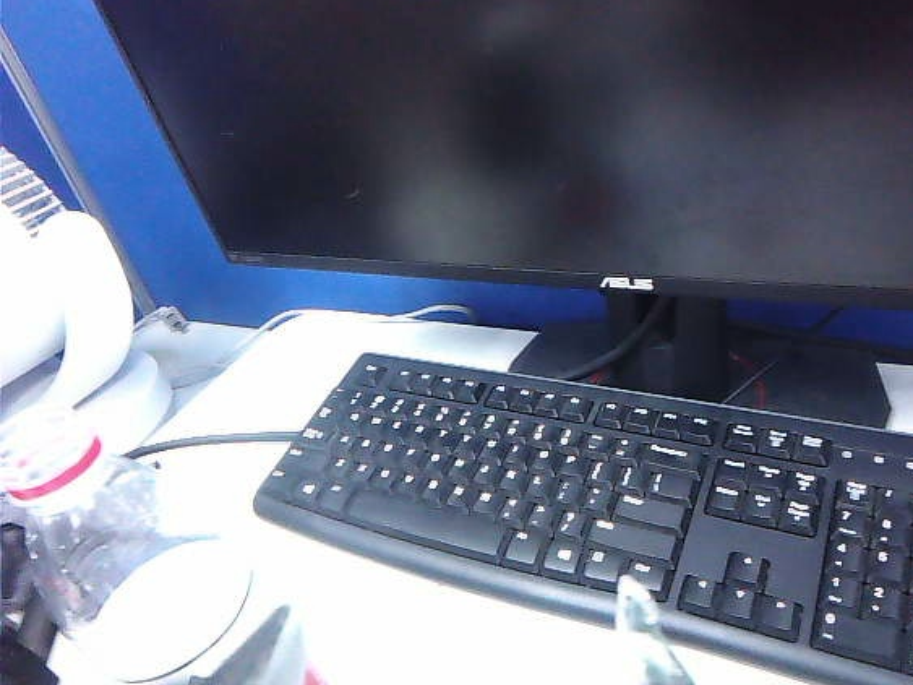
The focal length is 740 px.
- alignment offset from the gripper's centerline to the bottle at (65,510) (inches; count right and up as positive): (-6.2, -4.4)
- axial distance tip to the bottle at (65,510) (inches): 4.8
